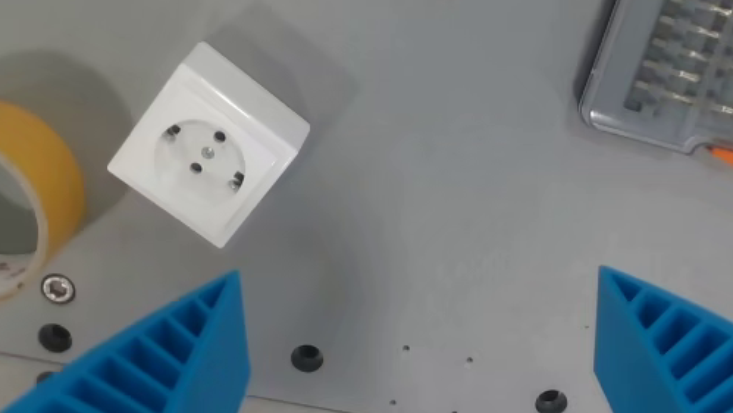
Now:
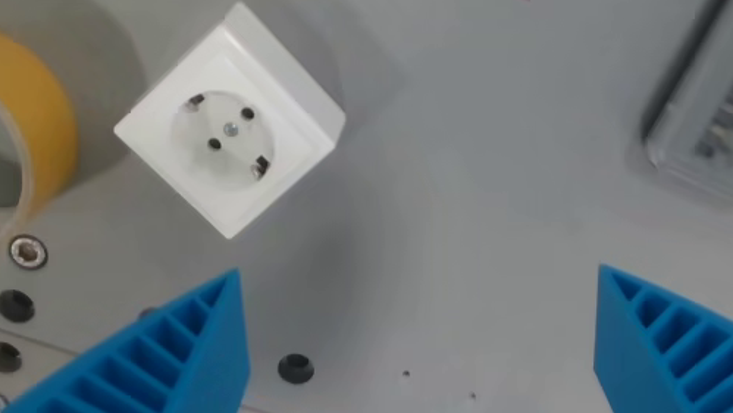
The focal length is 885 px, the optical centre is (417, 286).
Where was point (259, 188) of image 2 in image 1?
[238, 199]
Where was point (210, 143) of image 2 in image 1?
[192, 167]
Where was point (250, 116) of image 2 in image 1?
[222, 138]
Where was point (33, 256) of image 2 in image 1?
[62, 292]
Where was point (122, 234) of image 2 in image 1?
[135, 260]
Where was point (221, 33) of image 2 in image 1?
[183, 69]
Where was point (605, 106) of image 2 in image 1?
[539, 79]
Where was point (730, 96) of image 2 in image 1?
[647, 53]
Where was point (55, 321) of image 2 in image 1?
[90, 345]
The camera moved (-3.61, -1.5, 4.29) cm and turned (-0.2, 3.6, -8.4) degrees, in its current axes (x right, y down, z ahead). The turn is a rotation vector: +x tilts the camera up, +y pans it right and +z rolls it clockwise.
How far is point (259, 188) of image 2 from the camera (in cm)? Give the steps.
Same point in image 1: (238, 199)
Lens distortion: small
Without the rotation = (238, 199) rotated by (0.2, -3.6, 8.4) degrees = (195, 165)
Disparity in x = 195 − 259 = -64 px
Pixels from centre = 195 − 417 = -222 px
Depth = (focal length × move right − pixels from centre × move ahead) ÷ disparity = (885 × (-3.61) − (-222) × 4.29) ÷ (-64) = (-3194.85 − (-952.38)) ÷ (-64) = -2242.47 ÷ (-64) = 35.0 cm
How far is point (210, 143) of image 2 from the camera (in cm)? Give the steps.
Same point in image 1: (192, 167)
Lens distortion: small
Without the rotation = (192, 167) rotated by (0.2, -3.6, 8.4) degrees = (152, 125)
Disparity in x = 152 − 210 = -58 px
Pixels from centre = 152 − 417 = -265 px
Depth = (focal length × move right − pixels from centre × move ahead) ÷ disparity = (885 × (-3.61) − (-265) × 4.29) ÷ (-58) = (-3194.85 − (-1136.85)) ÷ (-58) = -2058 ÷ (-58) = 35.5 cm
